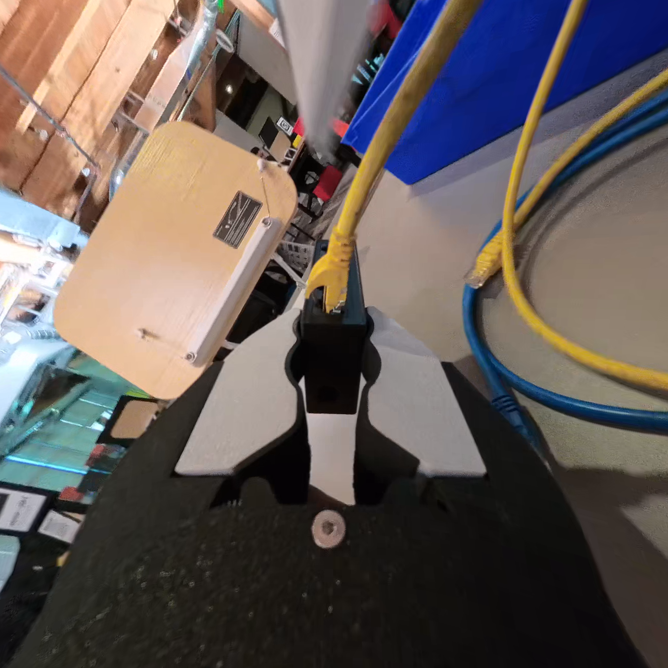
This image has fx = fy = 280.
How much further from the lens than point (611,104) is point (64,10)? Reply in plain English. -> With point (611,104) set to zero depth, point (64,10) sits at 257.2 cm.
How much further from the lens than point (665,643) is point (425,141)? Reply in plain English. -> With point (665,643) set to zero depth, point (425,141) sits at 20.9 cm.
How much further from the lens than point (570,654) is point (578,349)? Reply in plain English. -> With point (570,654) set to zero depth, point (578,349) sits at 8.6 cm.
